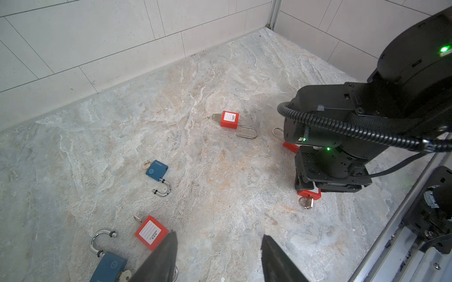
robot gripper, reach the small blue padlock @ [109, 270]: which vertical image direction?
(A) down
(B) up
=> (A)
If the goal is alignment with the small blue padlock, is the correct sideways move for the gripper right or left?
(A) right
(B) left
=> (B)
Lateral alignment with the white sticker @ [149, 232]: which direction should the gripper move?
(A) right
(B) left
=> (B)
